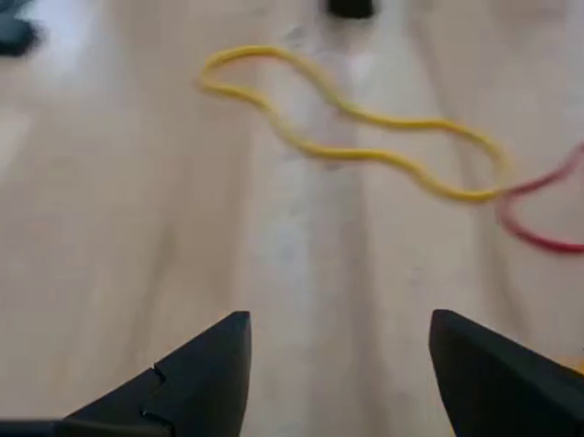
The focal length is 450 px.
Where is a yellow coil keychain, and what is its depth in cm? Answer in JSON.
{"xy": [253, 50], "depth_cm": 23.7}
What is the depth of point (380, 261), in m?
0.156
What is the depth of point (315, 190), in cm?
17.7
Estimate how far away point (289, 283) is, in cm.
14.9
